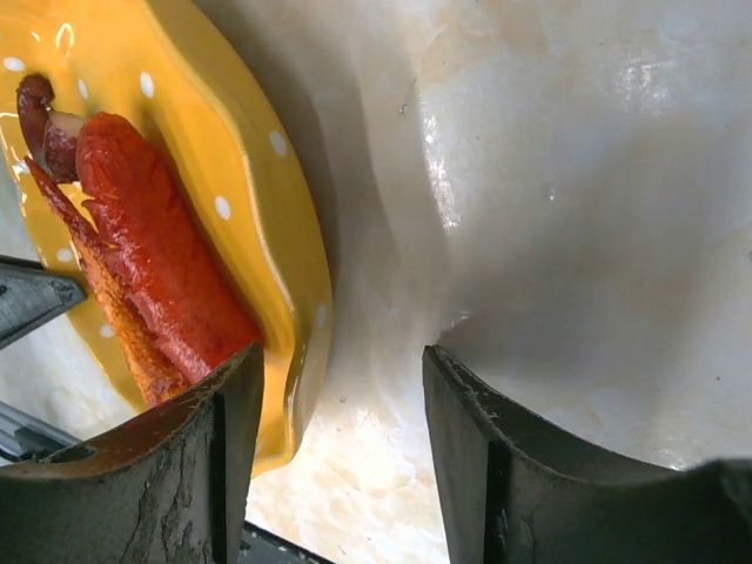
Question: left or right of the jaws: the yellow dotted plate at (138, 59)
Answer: For the yellow dotted plate at (138, 59), it's left.

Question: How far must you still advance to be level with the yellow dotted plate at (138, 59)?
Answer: 7.7 cm from the fingertips.

